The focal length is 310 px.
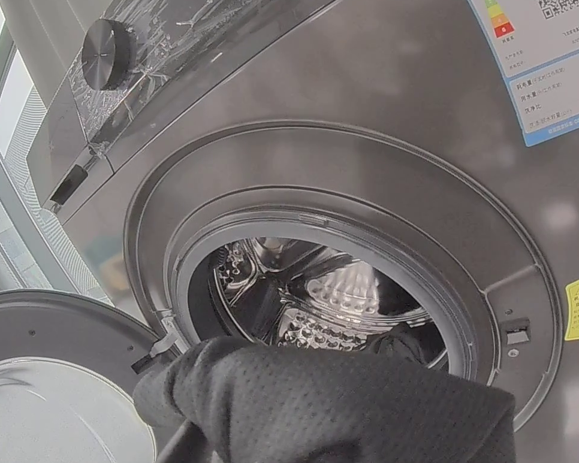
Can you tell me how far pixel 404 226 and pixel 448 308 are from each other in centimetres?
7.2

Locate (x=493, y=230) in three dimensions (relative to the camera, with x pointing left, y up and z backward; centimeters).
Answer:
(-12.8, 0.0, -18.0)

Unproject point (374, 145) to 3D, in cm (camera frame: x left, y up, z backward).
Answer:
(-5.2, 5.2, -18.4)

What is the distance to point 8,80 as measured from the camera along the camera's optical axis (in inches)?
55.13

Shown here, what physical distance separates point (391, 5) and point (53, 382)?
1.625 ft

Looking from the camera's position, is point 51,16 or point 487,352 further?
point 51,16

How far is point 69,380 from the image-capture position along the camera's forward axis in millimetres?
312

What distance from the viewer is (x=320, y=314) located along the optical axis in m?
0.66

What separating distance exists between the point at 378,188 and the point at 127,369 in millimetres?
370

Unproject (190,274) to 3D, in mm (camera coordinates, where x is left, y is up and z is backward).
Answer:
(102, -45, -312)

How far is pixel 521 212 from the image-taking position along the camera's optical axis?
16.5 centimetres

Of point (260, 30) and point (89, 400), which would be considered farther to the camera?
point (89, 400)

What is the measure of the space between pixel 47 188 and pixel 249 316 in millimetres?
405

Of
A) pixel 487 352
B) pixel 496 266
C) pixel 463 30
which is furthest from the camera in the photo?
pixel 487 352

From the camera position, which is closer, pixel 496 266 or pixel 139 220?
pixel 496 266

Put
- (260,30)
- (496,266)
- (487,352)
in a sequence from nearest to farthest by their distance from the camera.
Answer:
(260,30) → (496,266) → (487,352)

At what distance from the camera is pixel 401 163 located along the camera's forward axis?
184mm

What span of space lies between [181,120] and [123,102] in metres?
0.06

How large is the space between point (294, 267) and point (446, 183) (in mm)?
498

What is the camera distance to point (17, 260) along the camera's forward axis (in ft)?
8.20

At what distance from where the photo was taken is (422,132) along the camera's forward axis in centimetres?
16.7

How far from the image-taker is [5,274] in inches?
101.56

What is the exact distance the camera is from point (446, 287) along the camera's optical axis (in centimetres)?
21.2
